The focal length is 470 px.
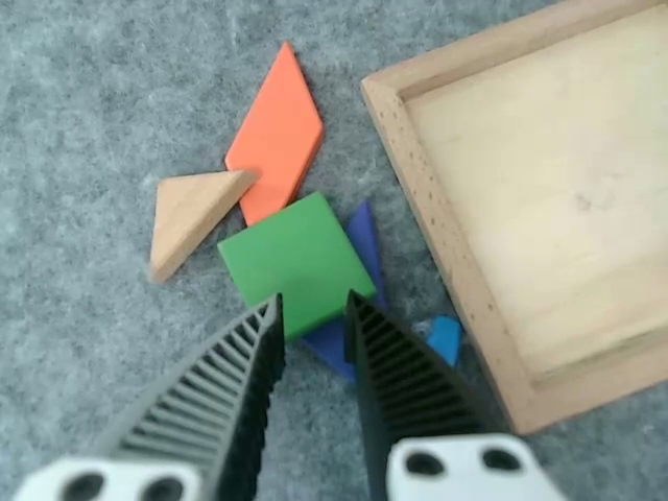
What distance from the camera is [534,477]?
0.07m

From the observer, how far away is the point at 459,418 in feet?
0.29

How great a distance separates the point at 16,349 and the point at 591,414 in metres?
0.18

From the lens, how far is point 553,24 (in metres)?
0.16

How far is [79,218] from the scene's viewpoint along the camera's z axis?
0.534ft

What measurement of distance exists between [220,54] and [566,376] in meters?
0.16

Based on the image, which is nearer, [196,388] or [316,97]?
[196,388]

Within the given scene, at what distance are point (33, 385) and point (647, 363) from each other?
186 millimetres

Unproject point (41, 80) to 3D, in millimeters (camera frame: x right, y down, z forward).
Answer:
(-108, -63, 176)

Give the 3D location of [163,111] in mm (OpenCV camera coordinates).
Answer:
(-61, -50, 170)

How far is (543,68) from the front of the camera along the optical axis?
16.2 centimetres

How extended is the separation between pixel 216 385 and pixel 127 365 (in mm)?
71

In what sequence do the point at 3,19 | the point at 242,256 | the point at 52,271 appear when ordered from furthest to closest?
the point at 3,19
the point at 52,271
the point at 242,256

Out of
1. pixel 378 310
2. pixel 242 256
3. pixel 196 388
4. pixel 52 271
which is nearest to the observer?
pixel 196 388

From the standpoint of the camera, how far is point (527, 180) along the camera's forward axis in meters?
0.15

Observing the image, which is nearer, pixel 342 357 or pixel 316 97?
pixel 342 357

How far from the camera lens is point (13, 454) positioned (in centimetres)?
14.7

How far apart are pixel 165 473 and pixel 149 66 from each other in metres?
0.15

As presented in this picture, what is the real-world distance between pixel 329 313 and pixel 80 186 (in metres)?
0.10

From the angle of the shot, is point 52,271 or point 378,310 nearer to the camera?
point 378,310

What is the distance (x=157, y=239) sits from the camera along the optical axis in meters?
0.15

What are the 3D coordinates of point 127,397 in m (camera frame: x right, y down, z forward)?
(-0.065, 0.046, 0.149)

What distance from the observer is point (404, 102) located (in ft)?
0.53
